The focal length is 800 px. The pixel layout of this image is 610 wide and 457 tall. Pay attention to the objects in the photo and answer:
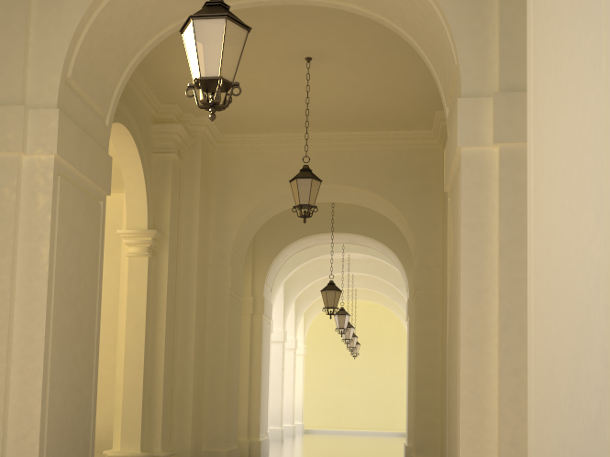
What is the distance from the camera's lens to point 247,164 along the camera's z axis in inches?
633

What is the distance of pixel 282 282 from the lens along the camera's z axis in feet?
83.8

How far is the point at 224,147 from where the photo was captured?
16.1 metres

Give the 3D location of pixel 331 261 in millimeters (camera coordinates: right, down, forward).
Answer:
(958, 1217, 29303)

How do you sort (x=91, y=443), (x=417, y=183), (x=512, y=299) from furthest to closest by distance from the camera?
1. (x=417, y=183)
2. (x=91, y=443)
3. (x=512, y=299)

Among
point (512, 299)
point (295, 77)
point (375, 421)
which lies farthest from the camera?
point (375, 421)

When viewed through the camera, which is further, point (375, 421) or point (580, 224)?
point (375, 421)

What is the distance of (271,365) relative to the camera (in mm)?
28643

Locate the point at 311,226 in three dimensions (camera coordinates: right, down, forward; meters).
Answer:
(0.15, -0.03, 20.31)

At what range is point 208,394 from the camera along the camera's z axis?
1517 cm

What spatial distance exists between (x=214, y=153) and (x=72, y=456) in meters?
9.46

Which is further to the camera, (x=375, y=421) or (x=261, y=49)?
(x=375, y=421)

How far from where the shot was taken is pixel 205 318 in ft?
50.2

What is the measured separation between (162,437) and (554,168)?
37.7 ft

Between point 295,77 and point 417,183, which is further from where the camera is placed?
point 417,183

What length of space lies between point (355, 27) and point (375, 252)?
14.3m

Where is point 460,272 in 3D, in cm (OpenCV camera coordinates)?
(129, 37, 675)

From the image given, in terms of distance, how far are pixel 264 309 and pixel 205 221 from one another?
5139mm

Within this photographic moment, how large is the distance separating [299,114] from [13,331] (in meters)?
8.80

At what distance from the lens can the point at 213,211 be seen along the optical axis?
15941 millimetres

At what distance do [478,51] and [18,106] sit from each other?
407 centimetres

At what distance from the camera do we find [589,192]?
102 inches

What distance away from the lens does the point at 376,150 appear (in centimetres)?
1589
